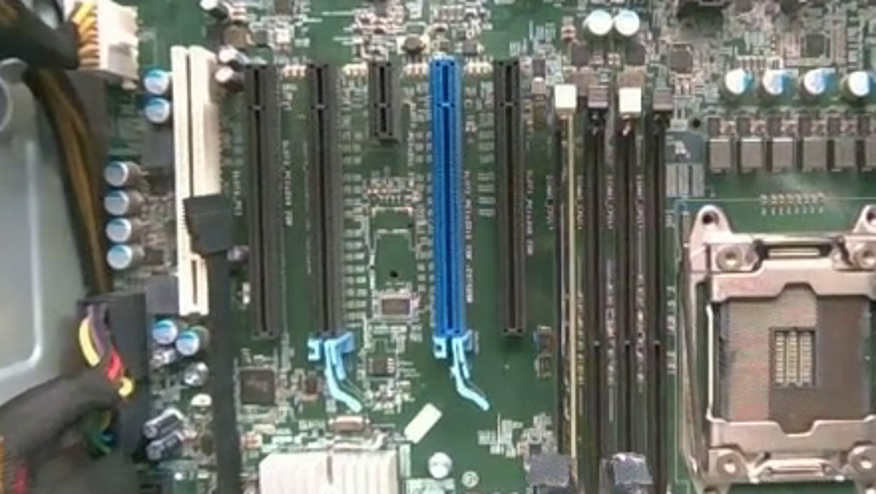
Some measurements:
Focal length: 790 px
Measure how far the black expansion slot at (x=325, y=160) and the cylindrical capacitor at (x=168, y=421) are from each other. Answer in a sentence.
The segment joining the black expansion slot at (x=325, y=160) and the cylindrical capacitor at (x=168, y=421) has a length of 104 millimeters.

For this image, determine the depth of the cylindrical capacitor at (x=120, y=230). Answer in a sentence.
The distance between the lens and the cylindrical capacitor at (x=120, y=230) is 257 millimeters.

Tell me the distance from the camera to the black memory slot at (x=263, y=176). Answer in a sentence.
From where the picture was taken, the black memory slot at (x=263, y=176) is about 258 millimeters away.

